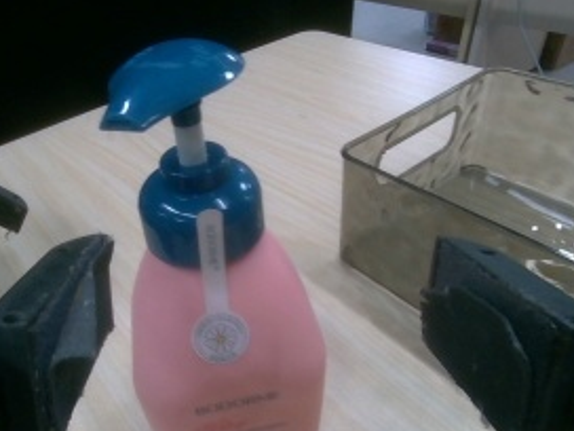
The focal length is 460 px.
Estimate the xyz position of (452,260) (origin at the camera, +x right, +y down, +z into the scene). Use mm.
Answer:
(32, 9, 95)

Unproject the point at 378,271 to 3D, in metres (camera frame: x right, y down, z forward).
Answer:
(0.051, 0.032, 0.271)

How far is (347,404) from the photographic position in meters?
0.219

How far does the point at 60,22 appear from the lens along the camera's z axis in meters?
0.816

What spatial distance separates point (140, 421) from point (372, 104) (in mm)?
368

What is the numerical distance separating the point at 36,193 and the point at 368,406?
0.310 metres

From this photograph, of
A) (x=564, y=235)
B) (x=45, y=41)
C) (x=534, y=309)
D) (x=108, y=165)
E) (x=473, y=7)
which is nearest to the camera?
(x=534, y=309)

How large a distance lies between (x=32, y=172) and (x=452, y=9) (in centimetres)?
173.9

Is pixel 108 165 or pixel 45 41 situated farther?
pixel 45 41

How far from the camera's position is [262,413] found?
16.2cm

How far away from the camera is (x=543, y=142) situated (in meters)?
0.330

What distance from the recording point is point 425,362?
23.8cm

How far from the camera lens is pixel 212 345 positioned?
0.139 meters

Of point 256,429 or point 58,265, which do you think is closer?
point 58,265

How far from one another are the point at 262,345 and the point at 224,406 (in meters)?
0.029

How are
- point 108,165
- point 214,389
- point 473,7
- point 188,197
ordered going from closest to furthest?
point 188,197 < point 214,389 < point 108,165 < point 473,7

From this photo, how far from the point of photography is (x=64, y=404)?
6.9cm

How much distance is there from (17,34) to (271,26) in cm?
79.0

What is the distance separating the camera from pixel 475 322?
8.6cm

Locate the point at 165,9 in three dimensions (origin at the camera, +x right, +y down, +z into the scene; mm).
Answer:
(-274, -463, 1017)

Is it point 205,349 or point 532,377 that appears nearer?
point 532,377

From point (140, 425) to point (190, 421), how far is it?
0.072m

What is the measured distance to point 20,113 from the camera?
0.811 meters
